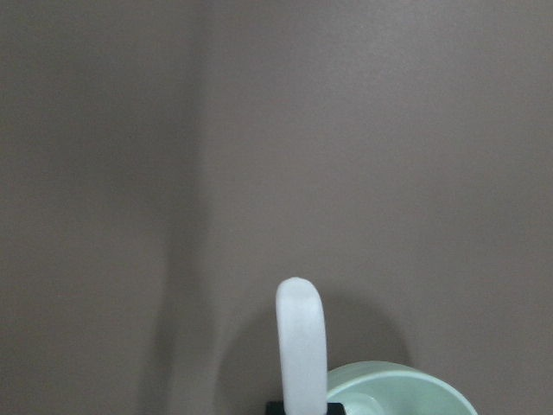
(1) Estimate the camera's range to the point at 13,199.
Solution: 22.5 centimeters
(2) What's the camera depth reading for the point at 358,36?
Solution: 26.0 centimeters
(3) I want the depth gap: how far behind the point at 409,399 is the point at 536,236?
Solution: 5.2 centimeters
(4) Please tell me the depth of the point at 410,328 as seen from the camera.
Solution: 27.9 centimeters
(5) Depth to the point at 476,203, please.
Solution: 28.4 centimeters
